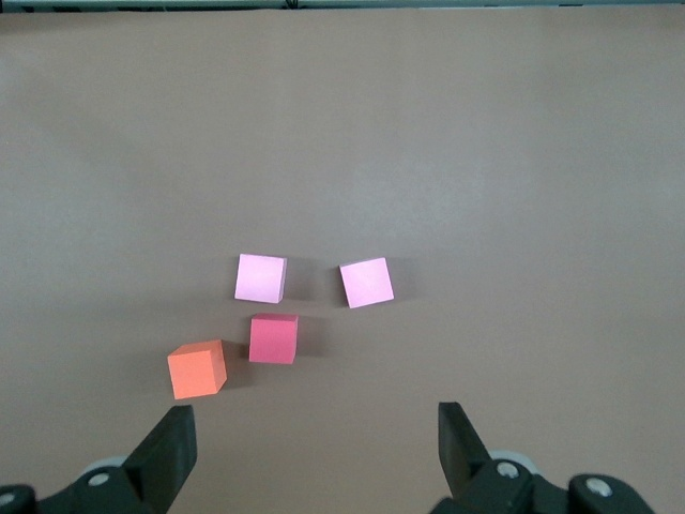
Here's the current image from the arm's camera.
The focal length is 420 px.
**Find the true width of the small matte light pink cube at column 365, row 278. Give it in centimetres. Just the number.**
6.3

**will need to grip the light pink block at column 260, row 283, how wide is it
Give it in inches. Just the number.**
2.5

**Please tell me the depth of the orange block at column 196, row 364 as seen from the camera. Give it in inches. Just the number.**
22.3

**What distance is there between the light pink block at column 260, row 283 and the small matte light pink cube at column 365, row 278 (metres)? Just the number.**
0.143

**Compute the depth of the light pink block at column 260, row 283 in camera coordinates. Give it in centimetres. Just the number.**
56.6

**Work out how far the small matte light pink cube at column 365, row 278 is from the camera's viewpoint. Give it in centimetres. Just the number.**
56.9

